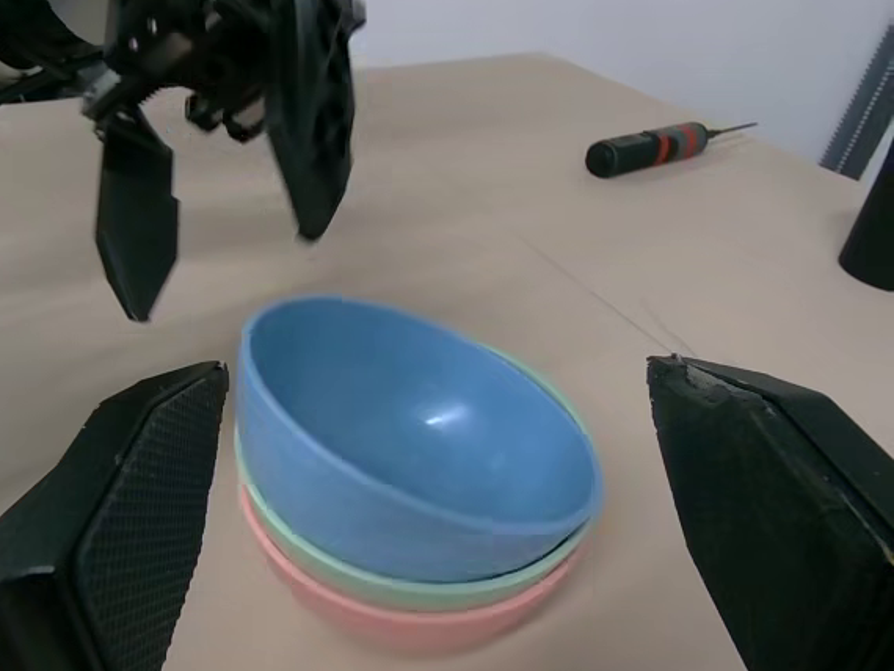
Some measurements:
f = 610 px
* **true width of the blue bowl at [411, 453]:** 11.9 cm
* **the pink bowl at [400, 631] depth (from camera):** 20.0 cm
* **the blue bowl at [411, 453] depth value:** 26.4 cm
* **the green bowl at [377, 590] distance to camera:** 18.3 cm
